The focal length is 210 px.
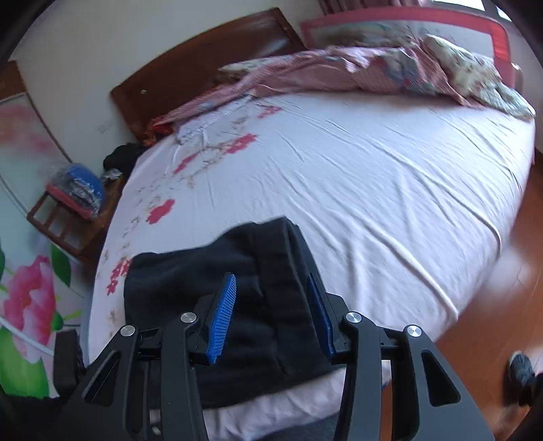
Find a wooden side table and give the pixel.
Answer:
[64,217]

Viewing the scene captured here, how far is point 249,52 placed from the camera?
1407 millimetres

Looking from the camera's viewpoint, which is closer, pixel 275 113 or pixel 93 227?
pixel 275 113

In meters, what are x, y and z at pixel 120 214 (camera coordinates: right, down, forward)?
(-0.569, -0.046, 0.642)

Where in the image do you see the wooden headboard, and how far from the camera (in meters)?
(189, 64), 1.302 meters

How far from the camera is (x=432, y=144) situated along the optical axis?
11.58 inches

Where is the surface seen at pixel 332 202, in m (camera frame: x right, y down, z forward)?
(0.093, -0.037, 0.307)

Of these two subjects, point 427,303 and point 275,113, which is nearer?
point 427,303

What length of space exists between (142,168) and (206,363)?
1150 millimetres

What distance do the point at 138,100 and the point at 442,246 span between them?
208.1cm

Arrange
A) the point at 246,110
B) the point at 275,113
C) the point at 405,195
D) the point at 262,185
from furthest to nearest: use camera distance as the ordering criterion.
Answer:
the point at 246,110, the point at 275,113, the point at 262,185, the point at 405,195

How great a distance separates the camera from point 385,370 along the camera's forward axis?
0.488ft

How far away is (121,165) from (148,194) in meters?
1.028

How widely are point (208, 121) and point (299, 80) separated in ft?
1.559

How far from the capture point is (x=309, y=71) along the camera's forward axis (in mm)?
676

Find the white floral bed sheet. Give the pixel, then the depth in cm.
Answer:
(373, 176), 30.7 cm

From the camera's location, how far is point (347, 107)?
498 millimetres

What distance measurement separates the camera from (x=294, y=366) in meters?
0.171

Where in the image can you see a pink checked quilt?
(356, 75)

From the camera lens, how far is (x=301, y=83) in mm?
711

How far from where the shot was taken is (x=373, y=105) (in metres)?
0.458
